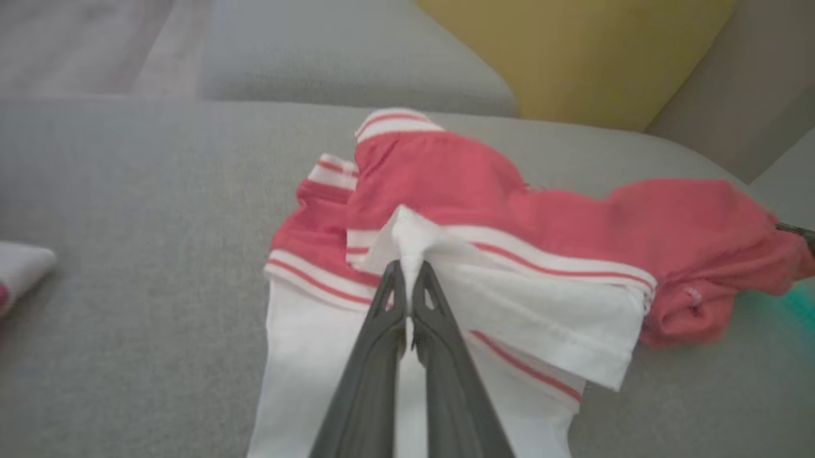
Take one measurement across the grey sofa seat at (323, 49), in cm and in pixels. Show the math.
True span: about 51.8 cm
Edges: (205, 43), (480, 59)
Span in pixels = sqrt((480 - 205)^2 + (59 - 43)^2) = 275 px
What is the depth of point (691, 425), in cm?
16.2
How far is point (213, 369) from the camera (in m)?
0.12
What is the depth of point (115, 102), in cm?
24.0
